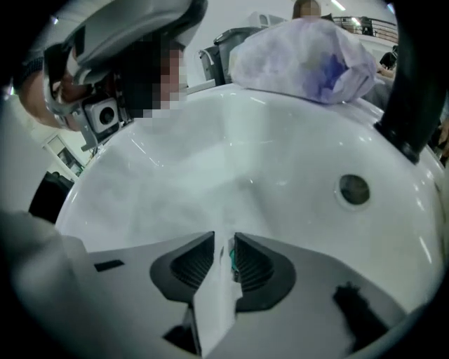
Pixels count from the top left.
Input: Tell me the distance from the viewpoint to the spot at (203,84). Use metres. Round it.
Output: Its depth is about 0.60 m.
